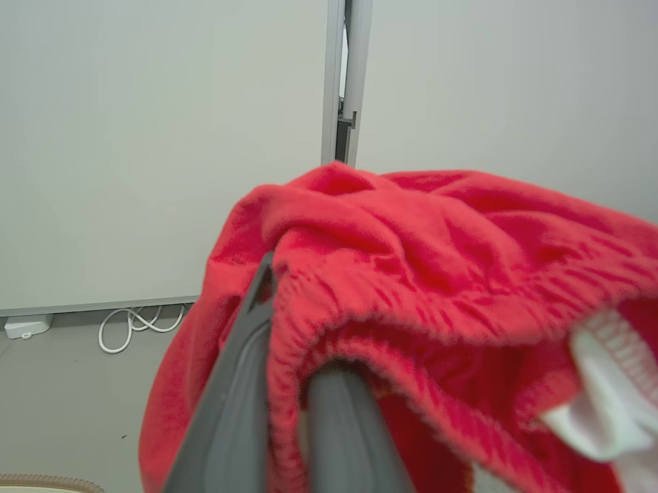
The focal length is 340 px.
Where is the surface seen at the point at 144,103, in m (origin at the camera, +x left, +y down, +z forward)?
(0.340, -0.266, 0.581)

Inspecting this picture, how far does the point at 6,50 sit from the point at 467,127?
880mm

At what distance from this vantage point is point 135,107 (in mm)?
580

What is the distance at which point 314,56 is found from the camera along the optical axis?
61.7 cm

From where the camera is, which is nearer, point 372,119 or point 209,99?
point 209,99

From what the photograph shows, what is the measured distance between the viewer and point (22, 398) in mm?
591

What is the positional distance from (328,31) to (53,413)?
887 mm

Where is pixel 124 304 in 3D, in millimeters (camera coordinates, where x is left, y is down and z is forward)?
(498, 142, 763)

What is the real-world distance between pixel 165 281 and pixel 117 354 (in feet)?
0.642

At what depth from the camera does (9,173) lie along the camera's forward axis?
1.874 feet

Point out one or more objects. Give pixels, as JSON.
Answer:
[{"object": "shorts", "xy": [438, 274]}]

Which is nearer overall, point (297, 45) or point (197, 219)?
point (297, 45)

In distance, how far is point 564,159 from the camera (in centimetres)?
83.1

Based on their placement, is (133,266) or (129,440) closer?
(129,440)

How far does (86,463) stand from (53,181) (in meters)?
0.525

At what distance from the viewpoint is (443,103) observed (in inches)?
28.05

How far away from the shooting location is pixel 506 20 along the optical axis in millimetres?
653

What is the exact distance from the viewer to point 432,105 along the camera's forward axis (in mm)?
709
